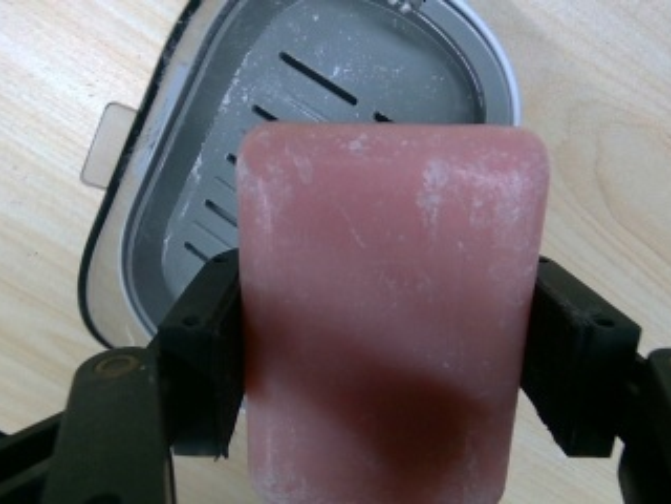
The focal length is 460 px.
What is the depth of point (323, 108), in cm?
12.8
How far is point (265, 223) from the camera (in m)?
0.074
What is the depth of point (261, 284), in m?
0.078
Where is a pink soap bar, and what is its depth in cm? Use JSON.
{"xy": [391, 213], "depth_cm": 7.2}
